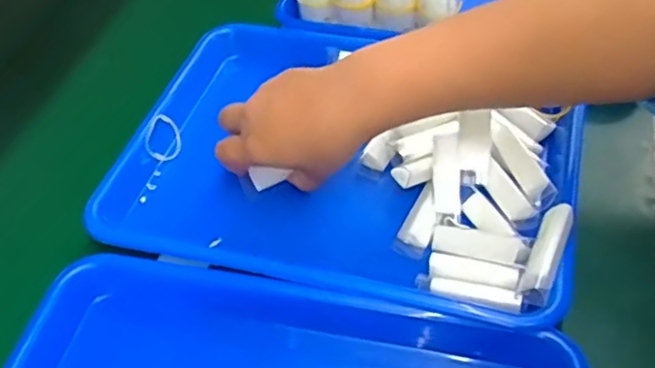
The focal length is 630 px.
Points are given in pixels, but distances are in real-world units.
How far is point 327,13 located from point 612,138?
0.264 m

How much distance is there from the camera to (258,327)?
397 millimetres

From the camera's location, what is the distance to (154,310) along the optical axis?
402mm

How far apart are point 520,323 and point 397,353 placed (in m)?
0.075

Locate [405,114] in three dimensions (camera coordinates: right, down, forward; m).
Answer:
(0.046, -0.041, 0.370)

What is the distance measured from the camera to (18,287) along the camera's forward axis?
2.332 ft

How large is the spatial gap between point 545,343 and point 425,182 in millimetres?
138

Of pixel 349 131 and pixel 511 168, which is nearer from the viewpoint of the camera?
pixel 349 131

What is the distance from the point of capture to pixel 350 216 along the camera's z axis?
0.455m

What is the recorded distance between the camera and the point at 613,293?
0.415 metres

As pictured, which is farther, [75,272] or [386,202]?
[386,202]

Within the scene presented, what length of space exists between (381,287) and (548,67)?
0.524ft

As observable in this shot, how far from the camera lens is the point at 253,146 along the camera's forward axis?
0.409 m

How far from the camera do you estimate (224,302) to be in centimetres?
40.3

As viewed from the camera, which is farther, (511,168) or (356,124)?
(511,168)

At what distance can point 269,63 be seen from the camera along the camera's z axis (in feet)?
1.876

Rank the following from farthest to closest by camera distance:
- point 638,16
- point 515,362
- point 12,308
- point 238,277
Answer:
point 12,308
point 238,277
point 515,362
point 638,16

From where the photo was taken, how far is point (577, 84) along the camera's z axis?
35.1 cm

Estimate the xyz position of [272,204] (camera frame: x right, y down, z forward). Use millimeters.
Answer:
(-41, 16, 466)

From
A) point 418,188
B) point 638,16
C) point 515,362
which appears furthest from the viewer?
point 418,188

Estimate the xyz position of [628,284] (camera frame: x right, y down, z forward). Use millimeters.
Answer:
(200, 67, 415)

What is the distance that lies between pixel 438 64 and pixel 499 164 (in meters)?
0.126

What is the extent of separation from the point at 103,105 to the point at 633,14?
40.59 inches
